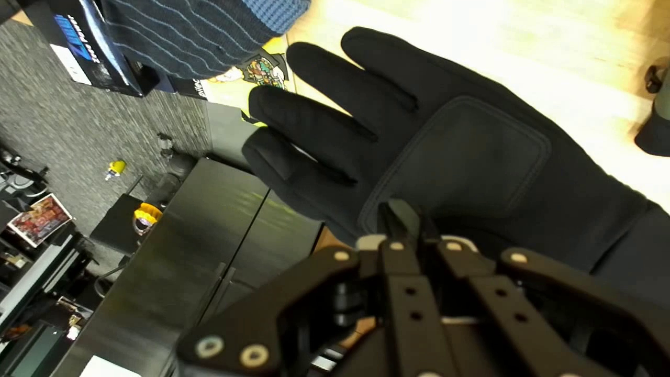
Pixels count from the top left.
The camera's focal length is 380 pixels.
The black glove near column 460, row 152 lies at roughly 6.7 in from the camera.
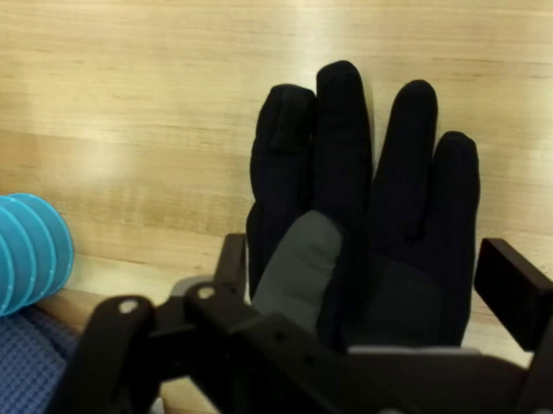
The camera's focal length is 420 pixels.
Pixel column 170, row 184 lies at roughly 10.8 in from the camera.
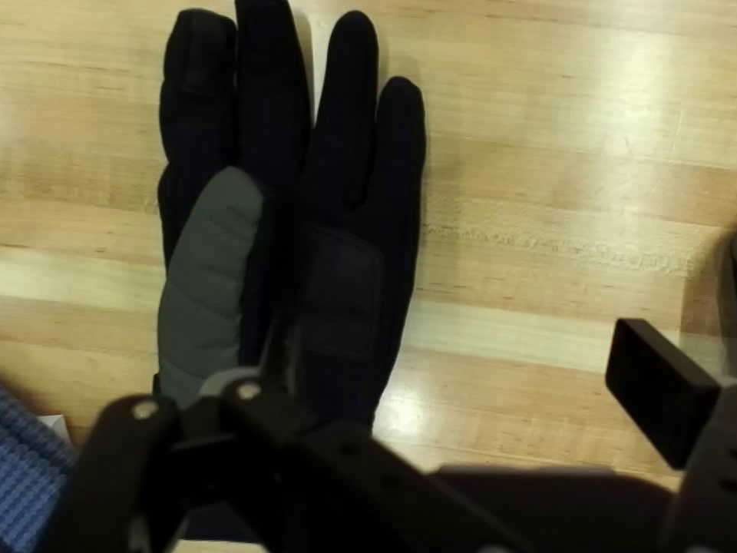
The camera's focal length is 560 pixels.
The black glove near column 341, row 291 lies at roughly 9.8 in from the camera.
